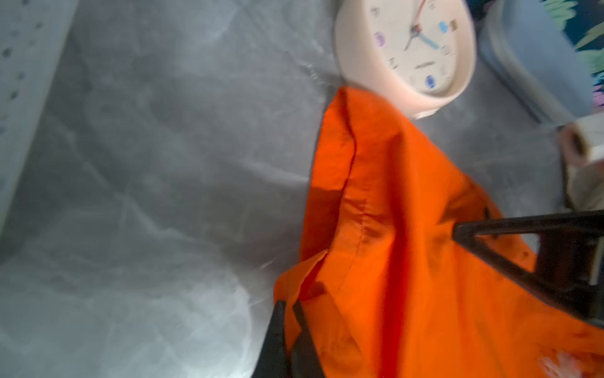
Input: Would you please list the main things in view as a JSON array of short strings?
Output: ["orange cloth", "pale round clock", "grey marbled surface", "black gripper fingers", "black mechanical part at the right edge", "greyish-blue object", "white perforated object at the left edge", "dark patterned item in the top right corner"]
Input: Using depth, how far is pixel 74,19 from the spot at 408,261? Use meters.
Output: roughly 0.26 meters
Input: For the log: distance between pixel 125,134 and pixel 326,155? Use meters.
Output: roughly 0.13 meters
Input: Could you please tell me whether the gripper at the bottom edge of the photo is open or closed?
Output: Closed, or nearly so
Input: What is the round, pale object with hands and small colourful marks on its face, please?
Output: A clock
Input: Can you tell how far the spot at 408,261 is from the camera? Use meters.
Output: roughly 0.15 meters
